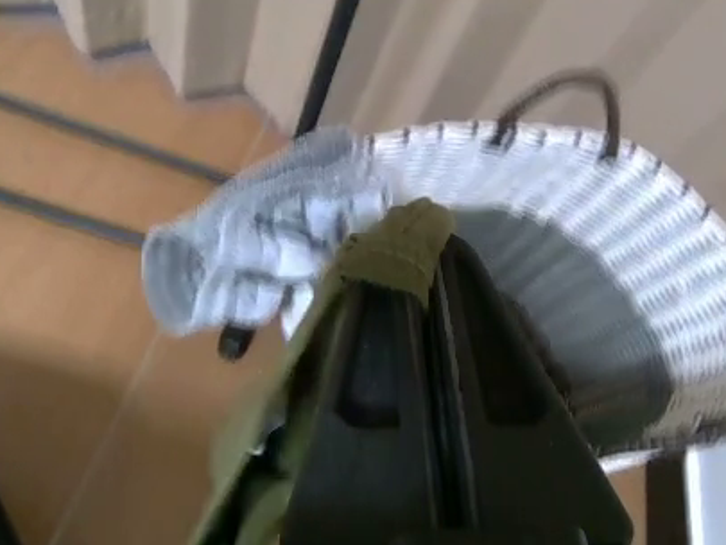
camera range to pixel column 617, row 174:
61.7 cm
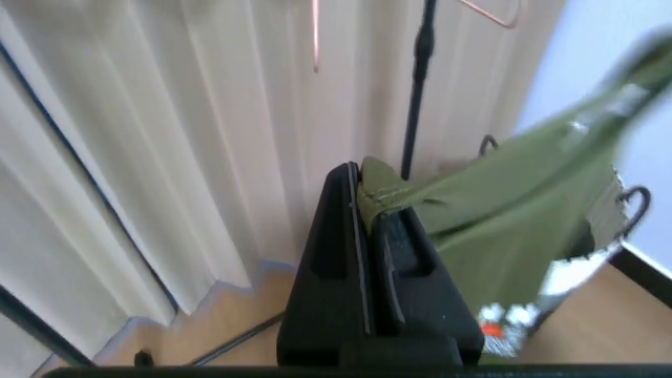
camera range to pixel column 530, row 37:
109.0 cm
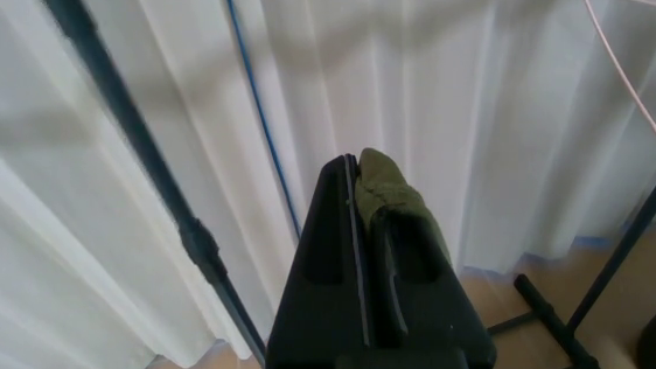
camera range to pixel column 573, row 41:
68.2 cm
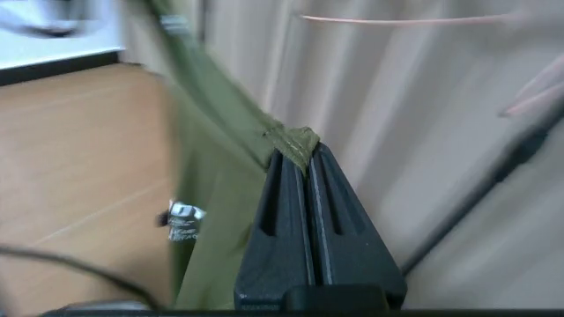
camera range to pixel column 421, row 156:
79.5 cm
